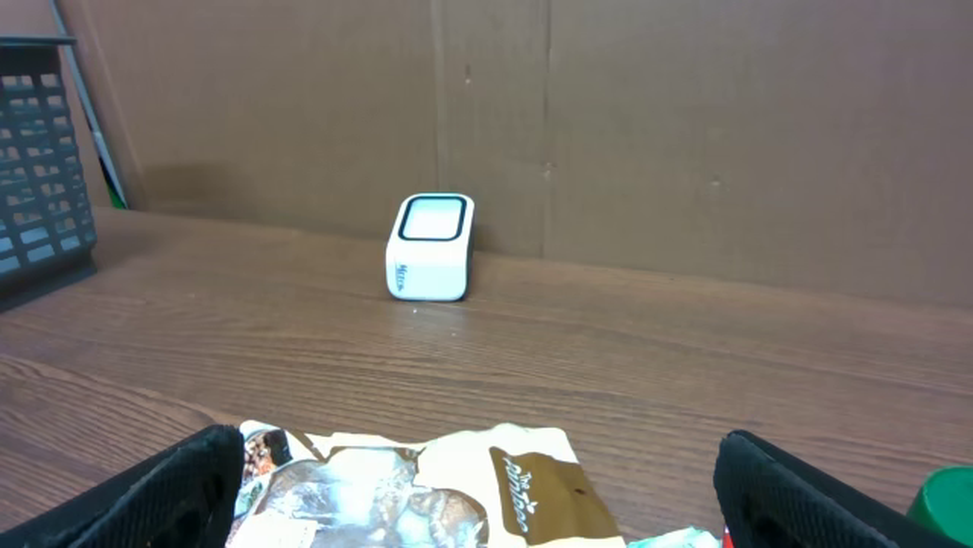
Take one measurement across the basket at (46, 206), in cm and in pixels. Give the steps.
True size ≈ 27.6 cm
Edge pixels: (47, 38), (47, 282)
Size in pixels = 282 - 38 = 244 px
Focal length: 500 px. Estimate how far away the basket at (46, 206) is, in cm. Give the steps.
Distance = focal length * true size / size in pixels = 500 * 27.6 / 244 = 56.6 cm
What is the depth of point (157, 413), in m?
0.39
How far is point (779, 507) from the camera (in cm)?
7.6
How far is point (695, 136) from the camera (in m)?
0.53
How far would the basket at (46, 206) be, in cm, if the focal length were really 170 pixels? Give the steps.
Distance = focal length * true size / size in pixels = 170 * 27.6 / 244 = 19.2 cm
